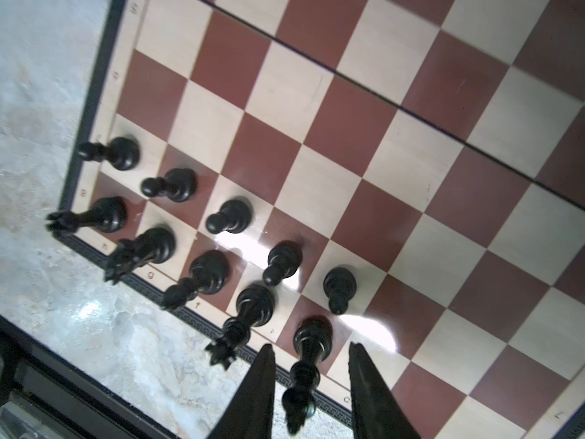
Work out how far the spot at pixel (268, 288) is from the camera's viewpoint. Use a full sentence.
From the lens, the spot at pixel (268, 288) is about 129 mm away.
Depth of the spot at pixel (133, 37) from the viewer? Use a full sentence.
The z-distance from the camera to the spot at pixel (133, 37) is 124 mm.
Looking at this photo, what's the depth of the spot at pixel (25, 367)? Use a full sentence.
Along the camera's viewing axis, the spot at pixel (25, 367) is 199 mm out.
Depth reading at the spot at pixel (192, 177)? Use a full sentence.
The spot at pixel (192, 177) appears at a camera distance of 126 mm.
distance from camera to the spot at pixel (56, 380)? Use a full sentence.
The z-distance from the camera to the spot at pixel (56, 380) is 198 mm.
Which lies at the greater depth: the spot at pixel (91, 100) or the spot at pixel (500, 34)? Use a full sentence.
Between the spot at pixel (91, 100) and the spot at pixel (500, 34), the object deeper in the scene is the spot at pixel (91, 100).
